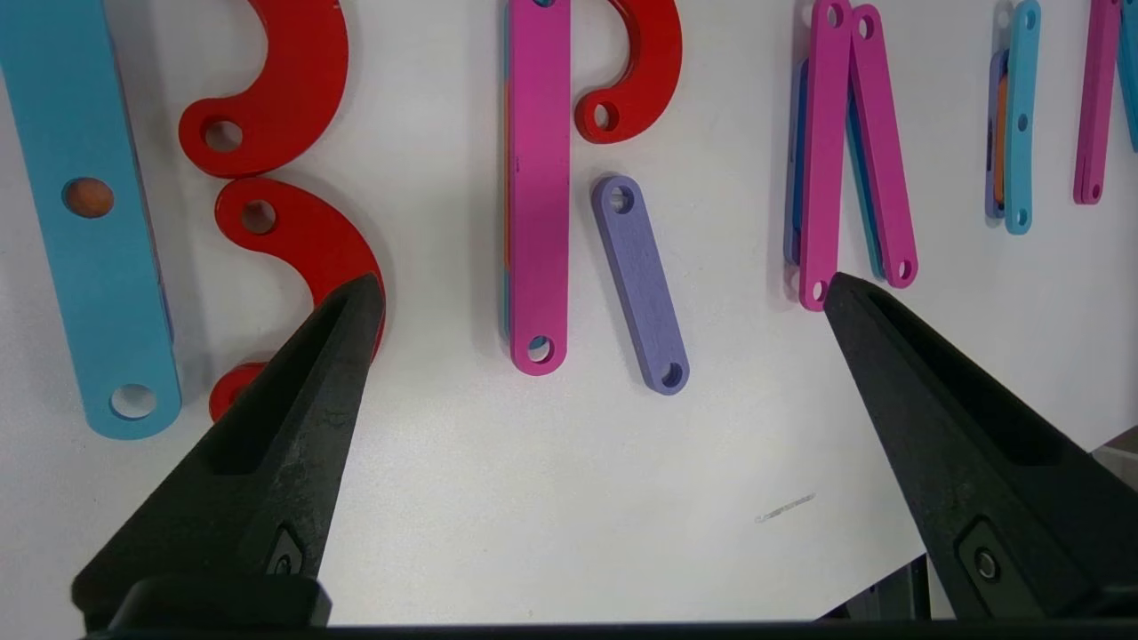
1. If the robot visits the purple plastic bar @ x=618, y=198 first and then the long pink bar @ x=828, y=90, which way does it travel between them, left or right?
Right.
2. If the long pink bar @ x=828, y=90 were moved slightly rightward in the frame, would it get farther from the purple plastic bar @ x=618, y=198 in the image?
Yes.
